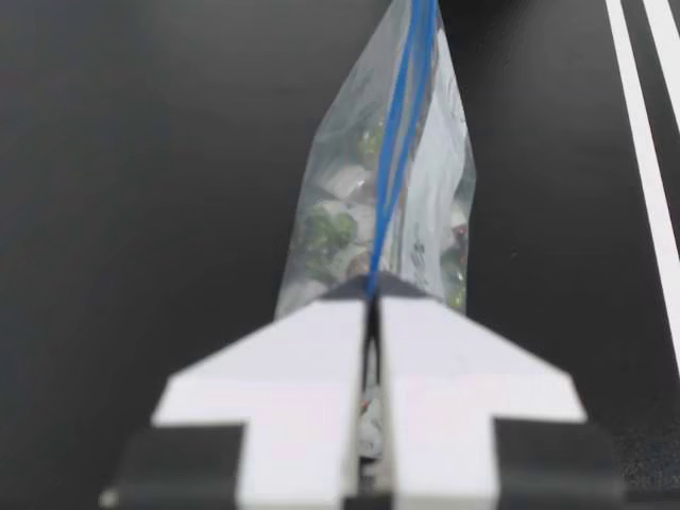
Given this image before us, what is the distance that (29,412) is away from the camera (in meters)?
0.273

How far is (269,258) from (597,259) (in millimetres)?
165

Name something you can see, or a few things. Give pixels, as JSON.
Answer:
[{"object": "zip strip", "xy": [398, 160]}]

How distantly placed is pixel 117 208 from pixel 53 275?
47 mm

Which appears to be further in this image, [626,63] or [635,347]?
[626,63]

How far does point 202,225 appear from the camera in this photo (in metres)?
0.336

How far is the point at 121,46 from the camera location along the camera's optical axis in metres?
0.419

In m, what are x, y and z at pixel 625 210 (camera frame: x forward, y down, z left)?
(0.365, -0.022, -0.142)

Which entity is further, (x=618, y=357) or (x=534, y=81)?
(x=534, y=81)

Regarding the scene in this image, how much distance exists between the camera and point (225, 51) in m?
0.421

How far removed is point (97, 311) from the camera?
0.303m

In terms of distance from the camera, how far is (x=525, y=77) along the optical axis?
43.1 cm

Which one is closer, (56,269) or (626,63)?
(56,269)

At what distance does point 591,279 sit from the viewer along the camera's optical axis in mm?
335

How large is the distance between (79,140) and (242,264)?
125 mm

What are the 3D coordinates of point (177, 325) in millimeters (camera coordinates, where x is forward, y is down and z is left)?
(301, 33, 81)

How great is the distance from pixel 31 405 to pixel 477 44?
1.118 feet

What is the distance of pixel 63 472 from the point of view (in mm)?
260
